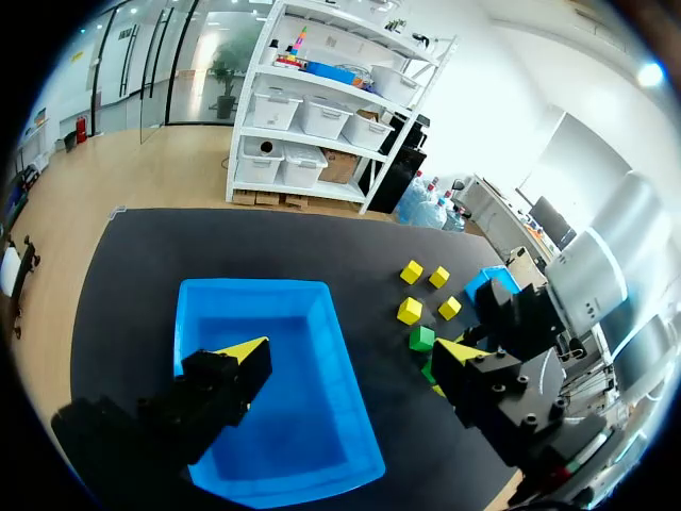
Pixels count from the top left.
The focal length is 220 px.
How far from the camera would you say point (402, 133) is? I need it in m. Approximately 1.401 meters.
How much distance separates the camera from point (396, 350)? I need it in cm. Approximately 31.7 centimeters.
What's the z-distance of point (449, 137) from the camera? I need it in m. Approximately 2.091 meters.
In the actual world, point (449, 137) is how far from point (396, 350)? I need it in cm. Approximately 256.3 centimeters.
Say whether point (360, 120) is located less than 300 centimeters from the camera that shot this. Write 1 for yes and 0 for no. 1
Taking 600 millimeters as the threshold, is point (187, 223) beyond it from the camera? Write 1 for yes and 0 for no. 0
